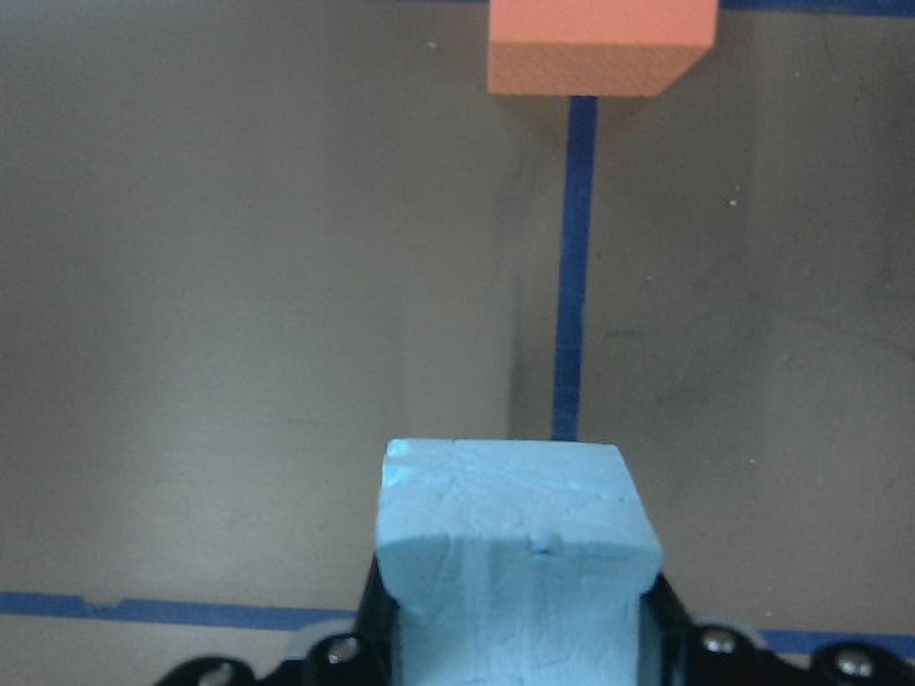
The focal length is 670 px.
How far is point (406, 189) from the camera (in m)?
0.241
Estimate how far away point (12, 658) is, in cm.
27.1
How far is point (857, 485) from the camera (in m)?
0.251
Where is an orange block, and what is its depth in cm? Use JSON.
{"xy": [551, 46], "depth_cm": 18.8}
